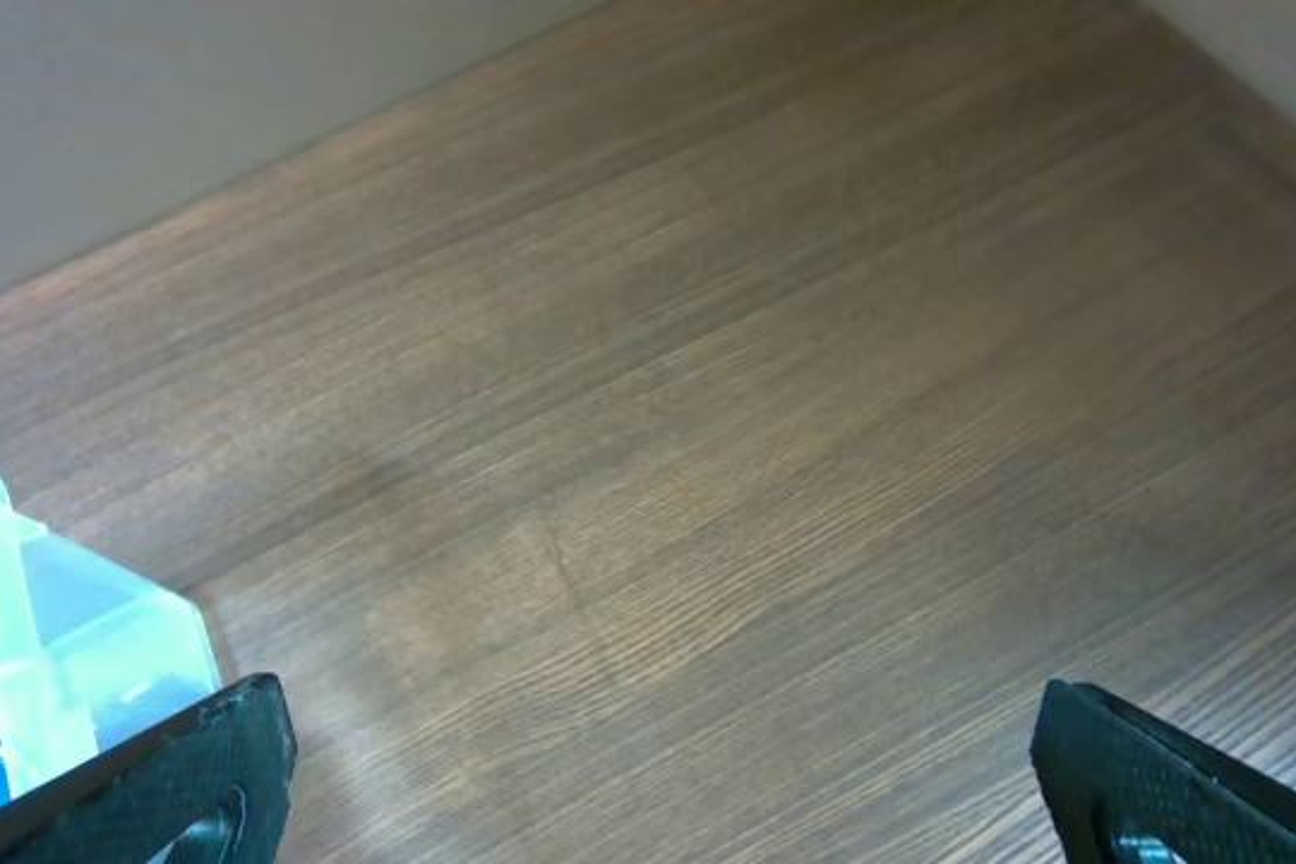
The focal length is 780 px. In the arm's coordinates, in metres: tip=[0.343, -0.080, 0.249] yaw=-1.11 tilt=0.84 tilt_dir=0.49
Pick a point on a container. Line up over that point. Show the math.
Container: pixel (34, 610)
Spot straight below the gripper: (704, 753)
Error right in the picture: about -0.206 m
Error up in the picture: about 0.037 m
Picture right, in the arm's axes = (cos(yaw), sin(yaw)) = (cos(-1.11), sin(-1.11)) = (0.445, -0.896)
Picture up, in the arm's axes = (-sin(yaw), cos(yaw)) = (0.896, 0.445)
Move = error right * picture right + error up * picture up = -0.206 * (0.445, -0.896) + 0.037 * (0.896, 0.445) = (-0.059, 0.201) m
Target = tip + move = (0.343, -0.080) + (-0.059, 0.201) = (0.284, 0.121) m
Length of the move = sqrt((-0.059)^2 + 0.201^2) = 0.209 m
Lined up already (within 0.02 m)? 0.209 >= 0.02, so no
